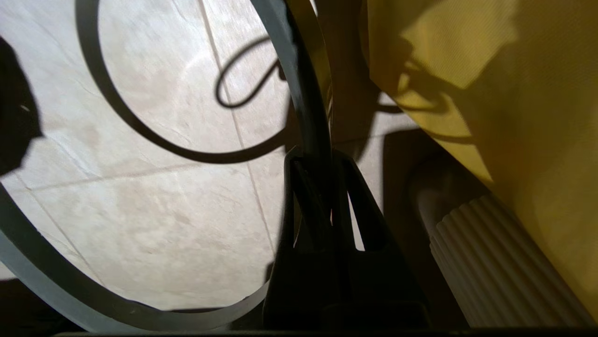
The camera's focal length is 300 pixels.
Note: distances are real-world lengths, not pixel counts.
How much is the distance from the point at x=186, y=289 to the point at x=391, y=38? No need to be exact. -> 51cm
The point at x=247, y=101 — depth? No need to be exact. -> 35cm
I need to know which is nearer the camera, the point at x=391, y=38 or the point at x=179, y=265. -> the point at x=391, y=38
